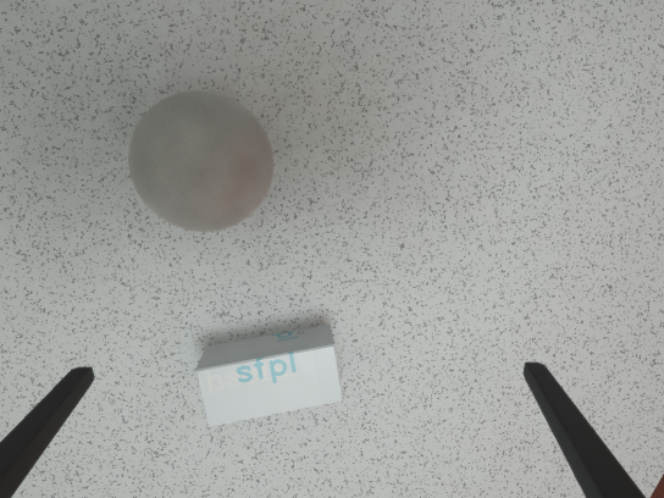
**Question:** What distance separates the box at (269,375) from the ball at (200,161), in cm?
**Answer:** 11.0 cm.

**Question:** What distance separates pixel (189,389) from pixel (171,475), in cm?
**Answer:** 5.3 cm.

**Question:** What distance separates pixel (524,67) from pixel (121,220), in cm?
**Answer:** 22.8 cm.

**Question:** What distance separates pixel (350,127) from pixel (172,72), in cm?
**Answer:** 9.4 cm.

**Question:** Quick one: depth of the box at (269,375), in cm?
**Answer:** 24.1 cm.

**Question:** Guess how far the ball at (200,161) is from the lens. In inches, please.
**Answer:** 7.5 in.

